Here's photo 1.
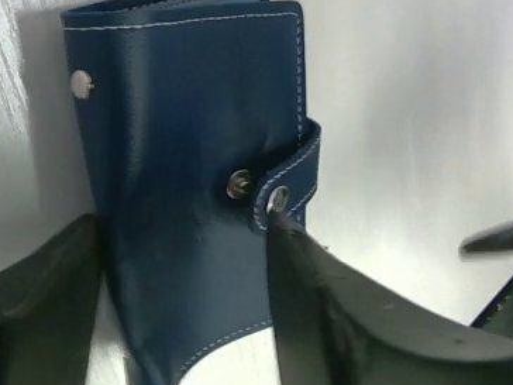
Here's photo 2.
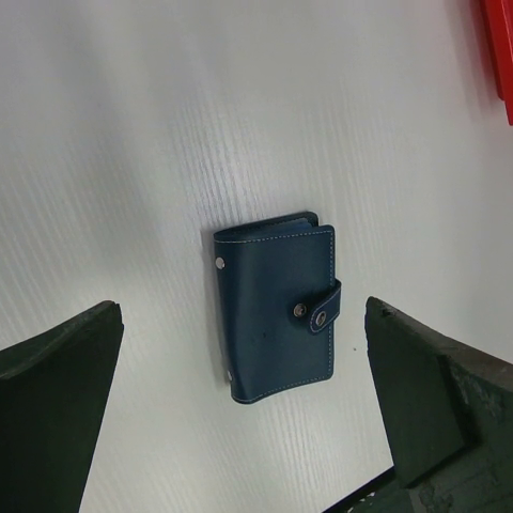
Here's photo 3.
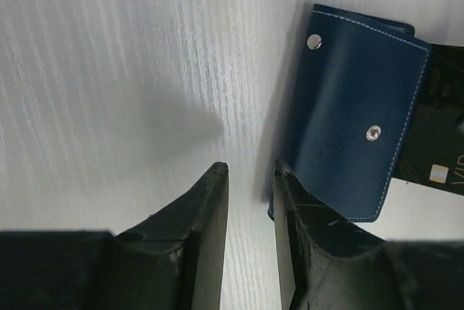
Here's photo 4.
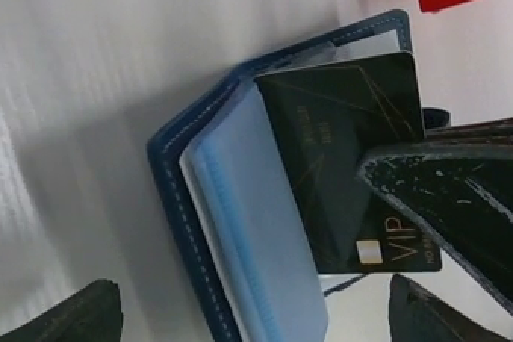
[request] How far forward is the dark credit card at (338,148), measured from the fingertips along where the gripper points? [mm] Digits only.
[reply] 68
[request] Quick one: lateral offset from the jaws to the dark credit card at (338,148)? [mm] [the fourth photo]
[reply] right: 29
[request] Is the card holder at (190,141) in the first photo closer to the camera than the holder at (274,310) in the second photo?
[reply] yes
